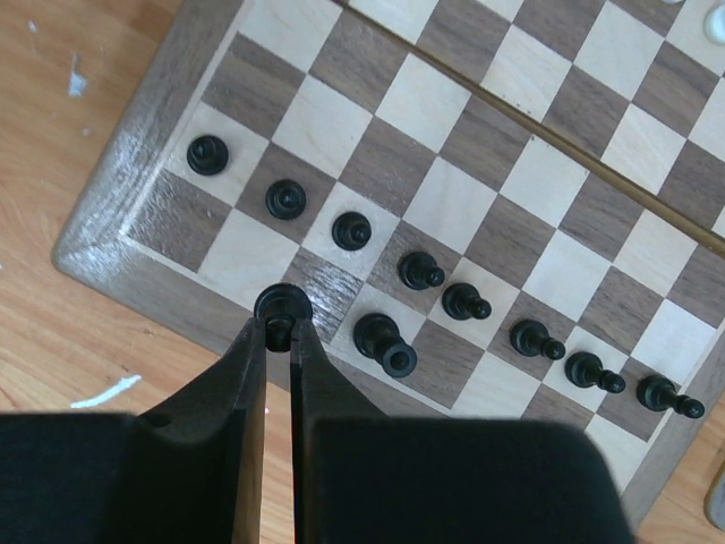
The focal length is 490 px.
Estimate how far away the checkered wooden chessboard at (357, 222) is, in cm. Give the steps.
True size ≈ 24.7 cm
Endpoints: (133, 101), (642, 376)
Size in the image = √((642 - 133)² + (376 - 101)²) = 579 px
Depth = focal length · true size / size in the image = 490 · 24.7 / 579 = 20.9 cm
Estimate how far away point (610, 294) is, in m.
0.21
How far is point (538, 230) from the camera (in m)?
0.20
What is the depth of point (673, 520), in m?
0.26
